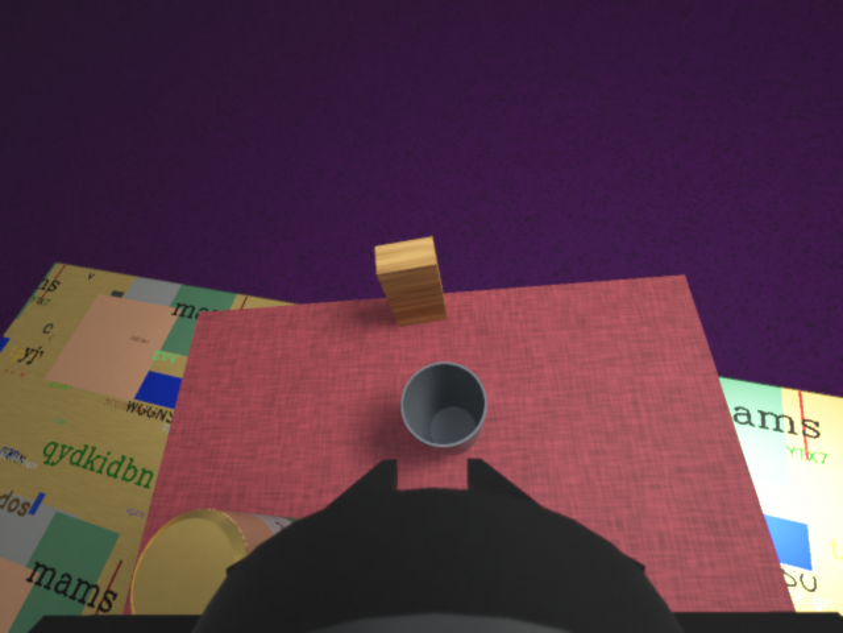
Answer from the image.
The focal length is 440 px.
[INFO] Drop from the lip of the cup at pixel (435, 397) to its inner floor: 7.4 cm
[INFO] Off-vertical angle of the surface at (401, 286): 0°
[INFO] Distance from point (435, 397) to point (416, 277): 8.7 cm
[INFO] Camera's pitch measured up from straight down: 28°
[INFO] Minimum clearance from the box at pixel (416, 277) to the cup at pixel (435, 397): 6.7 cm
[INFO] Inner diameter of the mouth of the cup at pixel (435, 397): 4.9 cm
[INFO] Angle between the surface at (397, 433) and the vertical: 90°
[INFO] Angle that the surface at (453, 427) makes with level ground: 0°
